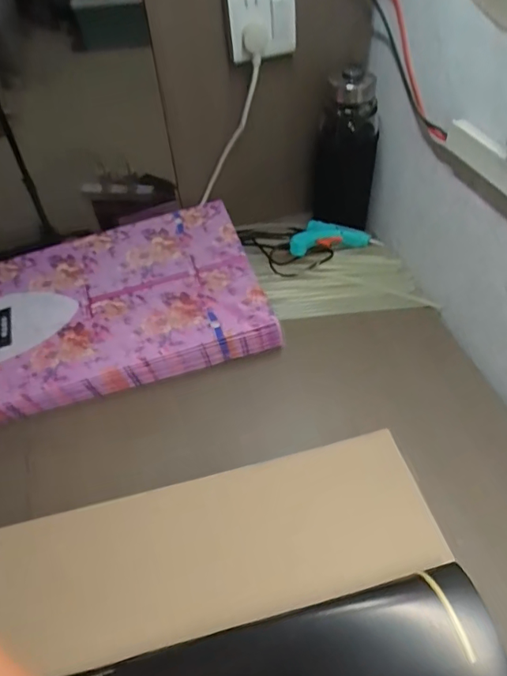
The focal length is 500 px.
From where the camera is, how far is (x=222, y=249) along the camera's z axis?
0.740m

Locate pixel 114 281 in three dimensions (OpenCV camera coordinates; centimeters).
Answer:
(-20.3, -8.2, 72.9)

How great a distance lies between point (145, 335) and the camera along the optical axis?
0.653 m

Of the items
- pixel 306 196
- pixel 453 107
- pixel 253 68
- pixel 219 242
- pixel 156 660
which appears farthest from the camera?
pixel 306 196

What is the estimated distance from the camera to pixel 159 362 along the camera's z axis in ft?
2.043

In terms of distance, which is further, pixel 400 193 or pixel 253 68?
pixel 400 193

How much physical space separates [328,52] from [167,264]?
36.4 centimetres

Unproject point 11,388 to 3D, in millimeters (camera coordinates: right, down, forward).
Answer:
(-300, 62, 618)

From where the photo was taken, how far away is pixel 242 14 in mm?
626

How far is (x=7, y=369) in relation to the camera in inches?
25.36

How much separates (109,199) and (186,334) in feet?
4.556

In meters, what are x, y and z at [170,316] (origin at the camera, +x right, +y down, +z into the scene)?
(-0.111, -0.029, 0.665)

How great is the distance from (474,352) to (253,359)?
295mm

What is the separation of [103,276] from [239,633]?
53.1 cm

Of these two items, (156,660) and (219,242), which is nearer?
(156,660)

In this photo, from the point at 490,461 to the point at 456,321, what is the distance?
7.75 inches

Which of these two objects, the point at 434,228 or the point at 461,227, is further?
the point at 434,228

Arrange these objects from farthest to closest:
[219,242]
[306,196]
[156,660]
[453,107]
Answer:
1. [306,196]
2. [219,242]
3. [453,107]
4. [156,660]

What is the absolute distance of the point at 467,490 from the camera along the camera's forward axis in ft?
2.020

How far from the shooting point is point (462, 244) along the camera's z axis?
2.088 feet

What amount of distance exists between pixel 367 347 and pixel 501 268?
0.197 m

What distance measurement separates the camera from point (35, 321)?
69.6 centimetres

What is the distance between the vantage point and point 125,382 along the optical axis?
630 millimetres
